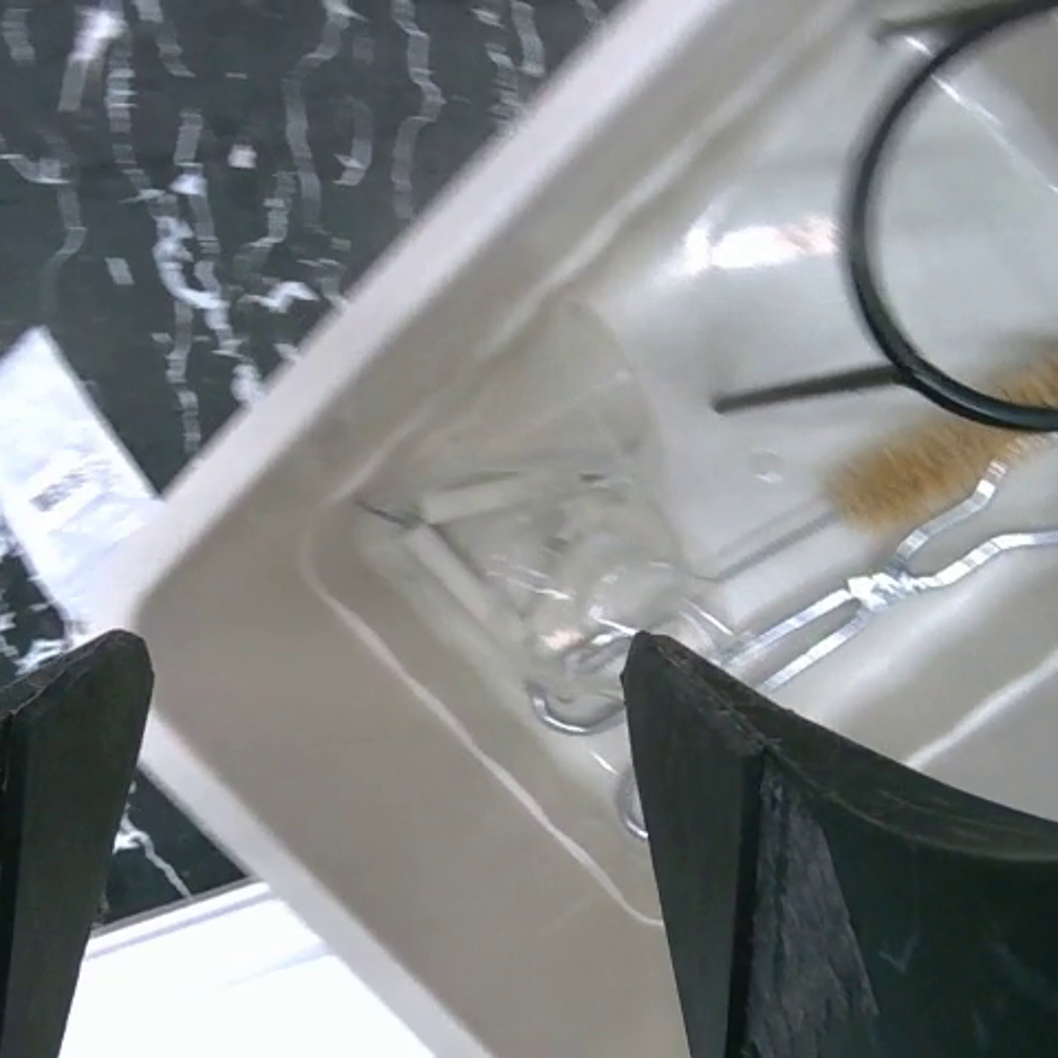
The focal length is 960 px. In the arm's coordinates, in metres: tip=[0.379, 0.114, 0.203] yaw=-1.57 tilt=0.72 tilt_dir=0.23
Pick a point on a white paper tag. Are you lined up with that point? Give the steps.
White paper tag: pixel (18, 428)
Spot straight below the gripper: (504, 497)
Gap right in the image ≈ -0.181 m
Gap up in the image ≈ 0.022 m
Image right, in the arm's axes = (cos(yaw), sin(yaw)) = (cos(-1.57), sin(-1.57)) = (0.001, -1.000)
Image up, in the arm's axes = (-sin(yaw), cos(yaw)) = (1.000, 0.001)
Move = gap right × image right + gap up × image up = -0.181 × (0.001, -1.000) + 0.022 × (1.000, 0.001) = (0.022, 0.181) m
New position = tip + move = (0.379, 0.114) + (0.022, 0.181) = (0.401, 0.295) m
Length of the move = √(0.022² + 0.181²) = 0.182 m
Lined up (within 0.02 m)? 0.182 ≥ 0.02, so no
